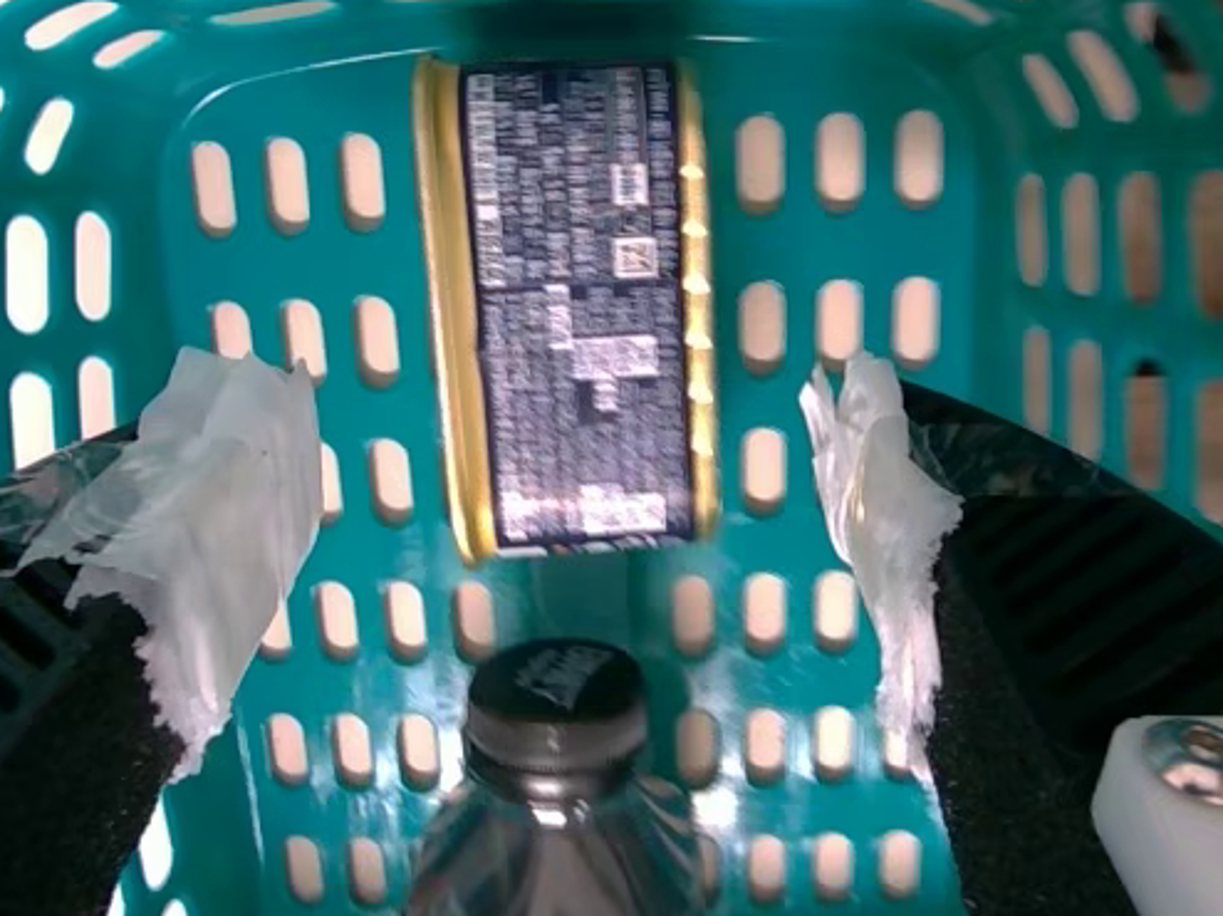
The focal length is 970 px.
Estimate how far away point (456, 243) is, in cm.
17.2
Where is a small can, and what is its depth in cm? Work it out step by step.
Pixel: (563, 184)
Opposite edges: (552, 62), (593, 548)
Size in the image = √((593 - 552)² + (548 - 62)²) = 488 px
True size ≈ 8.9 cm
Distance from the camera = focal length × true size / size in the image = 970 × 8.9 / 488 = 17.7 cm
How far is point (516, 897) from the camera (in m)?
0.194
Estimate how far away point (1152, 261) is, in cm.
16.1
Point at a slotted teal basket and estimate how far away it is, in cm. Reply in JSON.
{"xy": [1058, 85], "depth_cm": 18.0}
